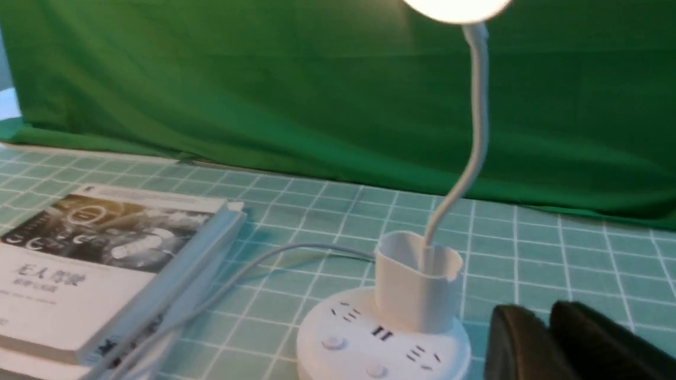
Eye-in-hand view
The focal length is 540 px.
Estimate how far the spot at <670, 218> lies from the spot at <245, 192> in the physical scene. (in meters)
0.493
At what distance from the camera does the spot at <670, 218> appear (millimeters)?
586
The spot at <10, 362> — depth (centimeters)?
40.0
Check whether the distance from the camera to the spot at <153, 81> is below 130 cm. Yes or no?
yes
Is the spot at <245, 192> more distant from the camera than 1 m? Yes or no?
no
